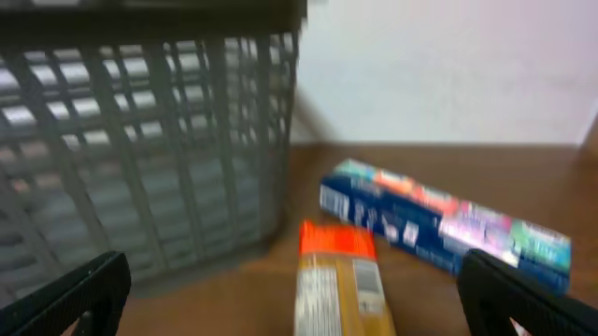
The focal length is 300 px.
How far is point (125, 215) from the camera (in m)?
0.238
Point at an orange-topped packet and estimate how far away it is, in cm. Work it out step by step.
Location: (340, 276)
Edges: (297, 277), (380, 277)
Span in pixels = 380 - 297 = 83 px
True span ≈ 8.2 cm
Distance = focal length · true span / span in pixels = 300 · 8.2 / 83 = 29.6 cm
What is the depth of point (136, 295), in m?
0.293
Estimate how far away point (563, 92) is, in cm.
56.8
